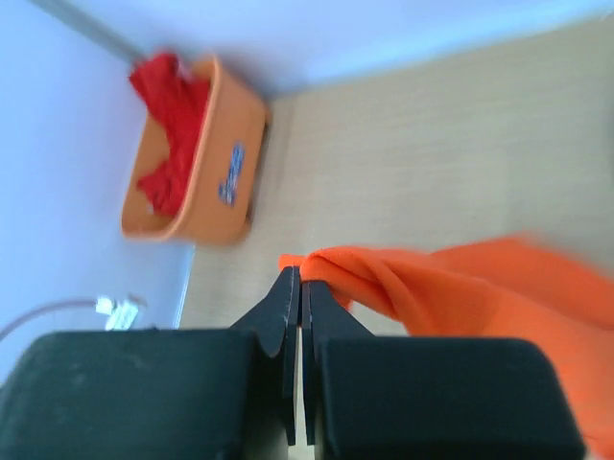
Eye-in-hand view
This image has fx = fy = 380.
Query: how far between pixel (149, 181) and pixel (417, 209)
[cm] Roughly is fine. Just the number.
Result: 61
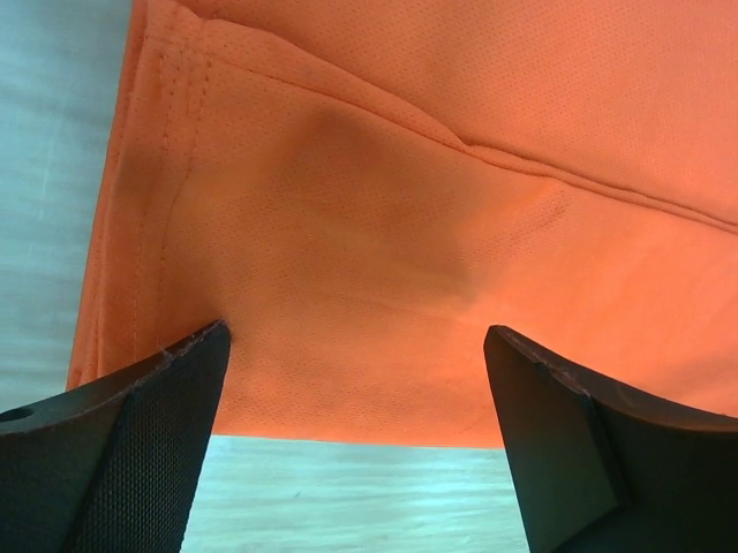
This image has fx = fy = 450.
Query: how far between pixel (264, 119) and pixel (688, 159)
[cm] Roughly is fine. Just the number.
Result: 16
